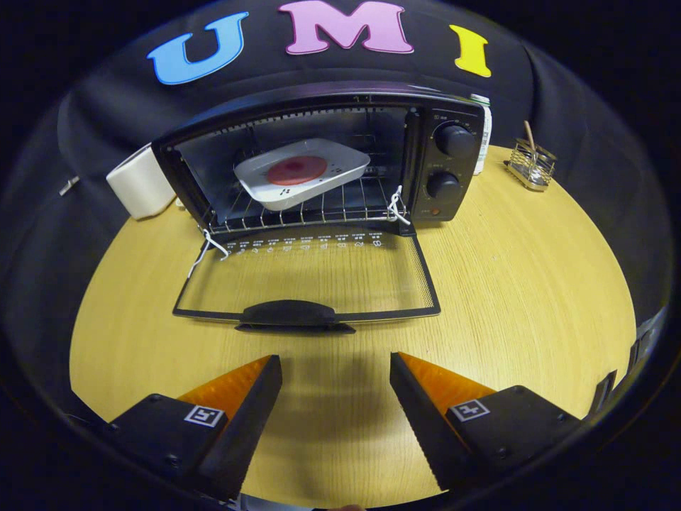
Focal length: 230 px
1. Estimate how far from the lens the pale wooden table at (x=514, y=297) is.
About 8.2 inches
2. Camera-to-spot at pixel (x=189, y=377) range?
About 6.9 inches
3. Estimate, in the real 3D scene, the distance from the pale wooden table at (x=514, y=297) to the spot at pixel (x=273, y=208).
About 11.5 inches
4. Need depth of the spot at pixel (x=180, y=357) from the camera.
About 7.6 inches
